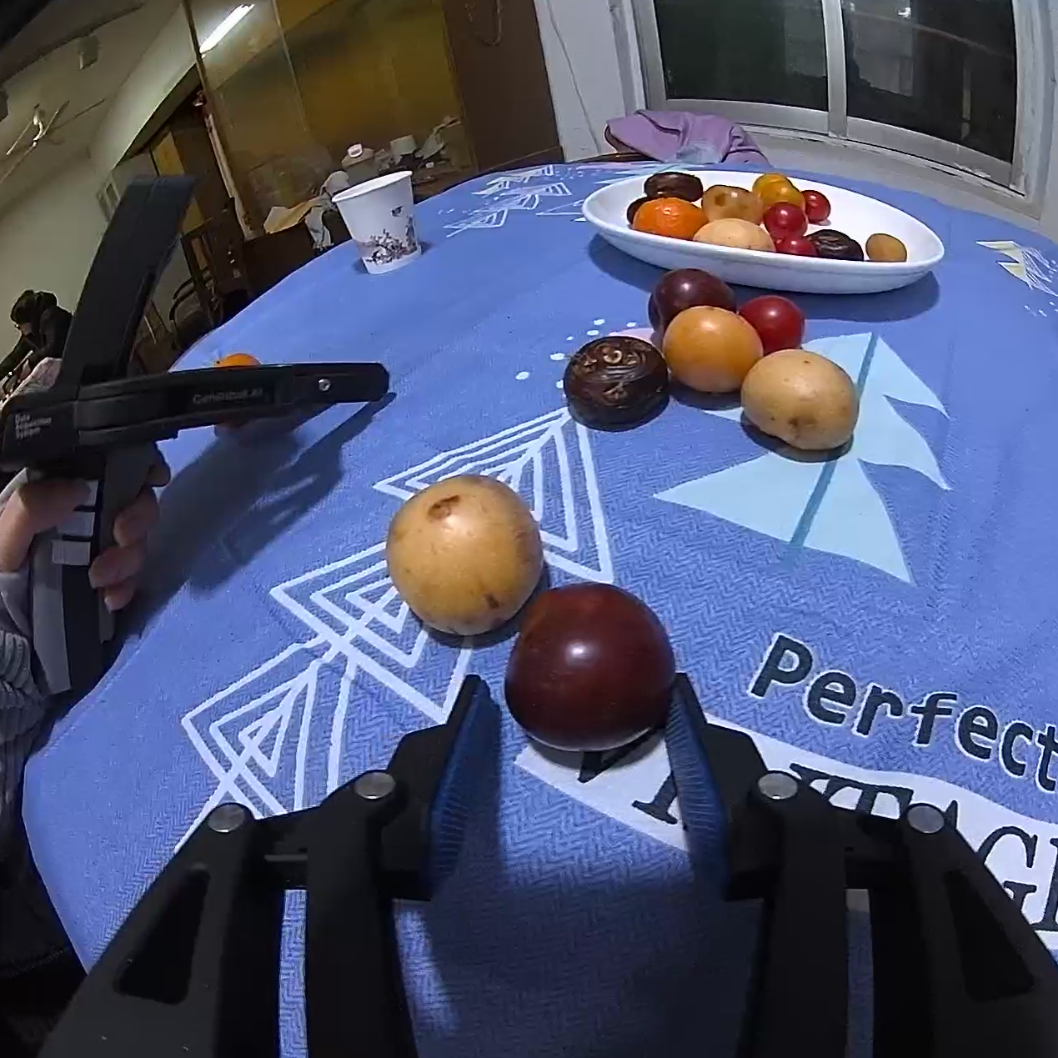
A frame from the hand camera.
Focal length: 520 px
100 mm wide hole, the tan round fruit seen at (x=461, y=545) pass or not Yes
